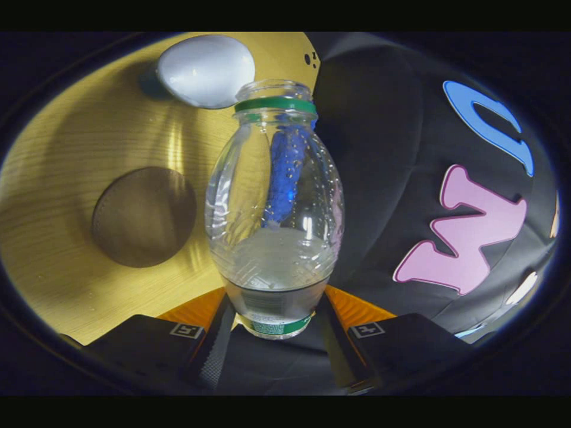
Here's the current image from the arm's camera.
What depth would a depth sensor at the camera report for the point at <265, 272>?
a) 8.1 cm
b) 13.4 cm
a)

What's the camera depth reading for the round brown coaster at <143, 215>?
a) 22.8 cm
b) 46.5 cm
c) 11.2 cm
c)

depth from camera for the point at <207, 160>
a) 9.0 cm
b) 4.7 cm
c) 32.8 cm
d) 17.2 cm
d)

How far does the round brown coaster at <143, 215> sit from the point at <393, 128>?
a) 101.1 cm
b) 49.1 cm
b)

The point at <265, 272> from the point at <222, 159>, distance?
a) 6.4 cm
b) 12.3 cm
a)

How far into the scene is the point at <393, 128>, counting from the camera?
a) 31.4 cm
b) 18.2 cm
a)

